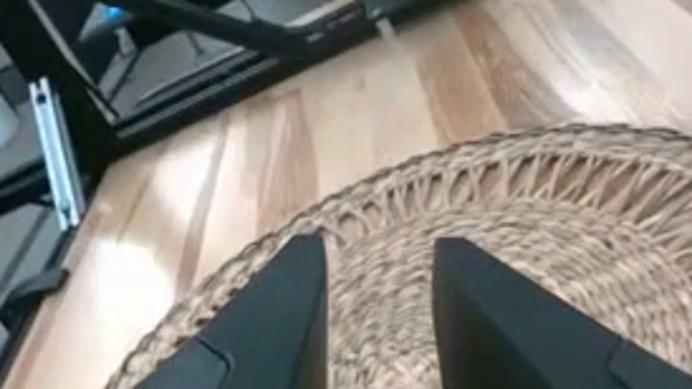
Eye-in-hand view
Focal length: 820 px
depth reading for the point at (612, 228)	14.8 inches
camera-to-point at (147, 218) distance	24.8 inches
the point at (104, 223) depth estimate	26.1 inches
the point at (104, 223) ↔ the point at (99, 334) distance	6.7 inches
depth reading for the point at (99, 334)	20.1 inches
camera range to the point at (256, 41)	29.9 inches
